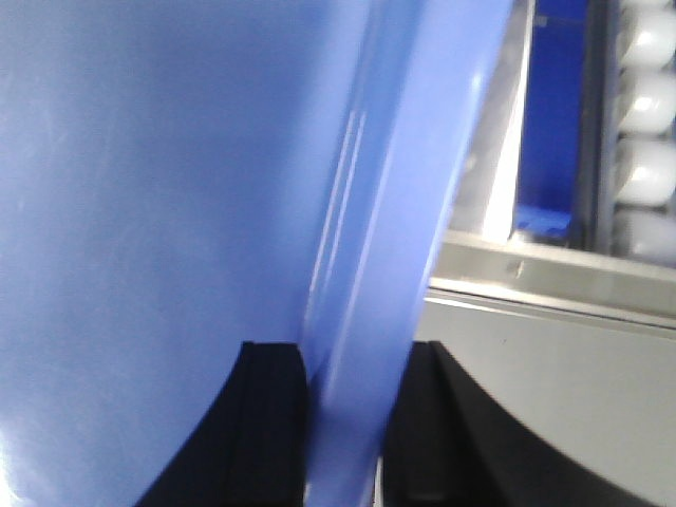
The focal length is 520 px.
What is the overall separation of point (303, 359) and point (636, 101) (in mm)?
223

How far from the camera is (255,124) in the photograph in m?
0.190

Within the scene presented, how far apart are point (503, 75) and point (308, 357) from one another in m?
0.185

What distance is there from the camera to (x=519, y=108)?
237 millimetres

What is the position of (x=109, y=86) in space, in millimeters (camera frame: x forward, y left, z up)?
(182, 79, 52)

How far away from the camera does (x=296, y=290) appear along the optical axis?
0.177 metres

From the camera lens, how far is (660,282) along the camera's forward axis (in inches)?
9.28

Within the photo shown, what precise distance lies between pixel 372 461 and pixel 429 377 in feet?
0.057

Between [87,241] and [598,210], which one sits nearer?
[87,241]

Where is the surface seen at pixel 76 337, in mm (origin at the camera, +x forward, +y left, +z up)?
(178, 89, -35)

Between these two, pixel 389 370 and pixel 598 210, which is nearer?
pixel 389 370

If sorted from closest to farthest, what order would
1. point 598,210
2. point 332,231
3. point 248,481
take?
point 248,481
point 332,231
point 598,210

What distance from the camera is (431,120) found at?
0.270ft

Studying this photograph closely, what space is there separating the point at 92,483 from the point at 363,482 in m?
0.129

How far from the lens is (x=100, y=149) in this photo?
0.587ft

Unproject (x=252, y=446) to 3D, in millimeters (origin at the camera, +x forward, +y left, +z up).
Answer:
(75, 12, -30)

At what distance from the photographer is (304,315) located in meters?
0.173

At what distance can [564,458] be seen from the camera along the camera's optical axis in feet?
0.230

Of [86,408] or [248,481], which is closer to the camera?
[248,481]

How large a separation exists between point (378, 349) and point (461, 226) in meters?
0.157

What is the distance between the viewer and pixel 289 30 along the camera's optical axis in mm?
188

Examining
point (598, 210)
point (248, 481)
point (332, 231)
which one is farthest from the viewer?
point (598, 210)
